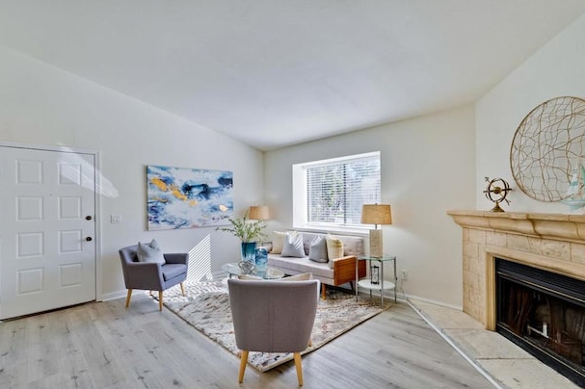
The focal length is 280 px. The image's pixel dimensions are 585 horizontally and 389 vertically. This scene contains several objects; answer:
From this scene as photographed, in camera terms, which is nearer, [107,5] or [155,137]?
[107,5]

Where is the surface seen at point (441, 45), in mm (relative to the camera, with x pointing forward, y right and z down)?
(2359, 1249, -1242)

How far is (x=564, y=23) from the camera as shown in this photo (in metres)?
2.06

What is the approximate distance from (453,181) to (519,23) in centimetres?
179

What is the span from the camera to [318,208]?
5.41m

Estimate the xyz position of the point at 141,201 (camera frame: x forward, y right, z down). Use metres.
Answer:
(4.46, -2.34, 0.11)

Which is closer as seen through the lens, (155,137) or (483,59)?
(483,59)

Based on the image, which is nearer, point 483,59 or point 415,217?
point 483,59

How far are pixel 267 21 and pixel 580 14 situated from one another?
7.47ft

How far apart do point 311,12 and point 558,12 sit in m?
1.72

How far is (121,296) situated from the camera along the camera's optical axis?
422 cm

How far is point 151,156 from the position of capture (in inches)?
179

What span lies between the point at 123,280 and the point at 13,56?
10.4 ft

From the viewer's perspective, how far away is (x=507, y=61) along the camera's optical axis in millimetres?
2520

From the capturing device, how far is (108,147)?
4.17m

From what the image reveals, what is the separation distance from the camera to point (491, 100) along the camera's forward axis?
3.01 metres

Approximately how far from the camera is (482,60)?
251cm

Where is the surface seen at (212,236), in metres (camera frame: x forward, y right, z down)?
(5.22, -1.46, 0.77)

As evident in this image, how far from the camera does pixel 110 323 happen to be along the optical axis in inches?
130

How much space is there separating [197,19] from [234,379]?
9.79ft

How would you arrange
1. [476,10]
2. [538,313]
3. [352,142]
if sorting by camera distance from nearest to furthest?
[476,10] → [538,313] → [352,142]

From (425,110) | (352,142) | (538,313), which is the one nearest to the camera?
(538,313)

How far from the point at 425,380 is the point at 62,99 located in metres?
5.13
